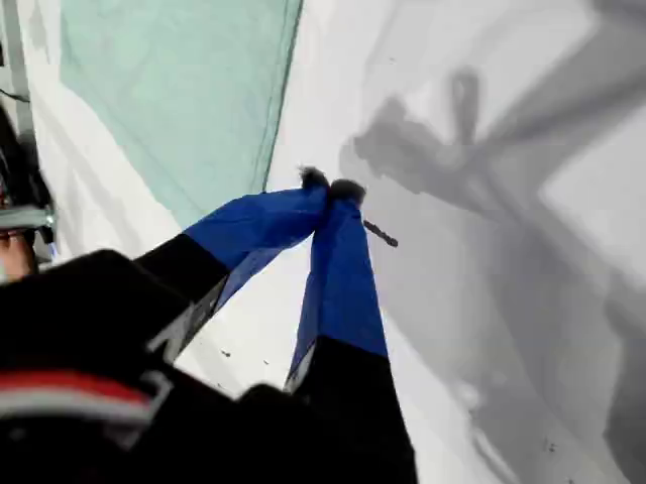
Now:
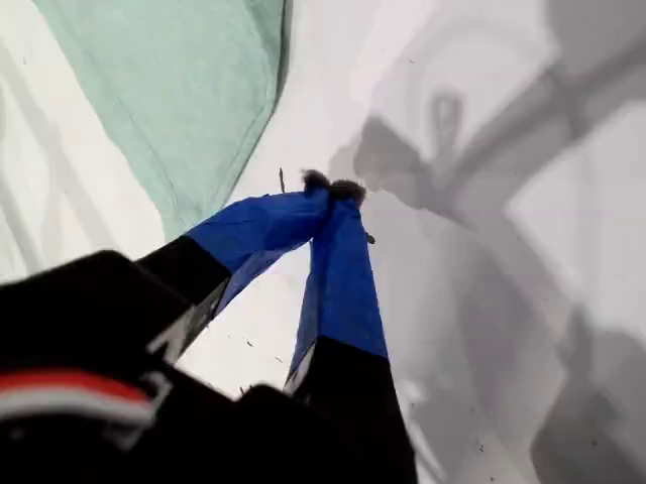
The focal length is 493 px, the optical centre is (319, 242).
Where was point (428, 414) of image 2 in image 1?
[489, 418]
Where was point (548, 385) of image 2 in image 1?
[608, 361]
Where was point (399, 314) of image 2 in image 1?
[434, 311]
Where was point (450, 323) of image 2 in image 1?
[488, 310]
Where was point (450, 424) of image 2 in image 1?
[512, 425]
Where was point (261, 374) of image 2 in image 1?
hidden
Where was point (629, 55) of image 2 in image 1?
out of view
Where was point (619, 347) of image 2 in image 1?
out of view
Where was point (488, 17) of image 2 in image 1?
out of view
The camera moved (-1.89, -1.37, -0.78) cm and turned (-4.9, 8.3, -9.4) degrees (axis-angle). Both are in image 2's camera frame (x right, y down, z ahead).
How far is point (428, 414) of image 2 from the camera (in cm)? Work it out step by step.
Match in image 1: (489, 418)
Lens distortion: small
Corrected for the turn = (489, 418) rotated by (4.9, -8.3, 9.4) degrees = (384, 385)
Disparity in x = 384 - 428 = -44 px
Pixels from centre = 384 - 319 = 65 px
Depth = (focal length * move right - pixels from centre * move ahead) / disparity = (493 * (-1.89) - 65 * (-0.78)) / (-44) = (-931.77 - (-50.7)) / (-44) = -881.07 / (-44) = 20.0 cm
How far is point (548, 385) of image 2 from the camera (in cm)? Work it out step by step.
Match in image 1: (608, 361)
Lens distortion: small
Corrected for the turn = (608, 361) rotated by (4.9, -8.3, 9.4) degrees = (497, 347)
Disparity in x = 497 - 548 = -51 px
Pixels from centre = 497 - 319 = 178 px
Depth = (focal length * move right - pixels from centre * move ahead) / disparity = (493 * (-1.89) - 178 * (-0.78)) / (-51) = (-931.77 - (-138.84)) / (-51) = -792.93 / (-51) = 15.5 cm
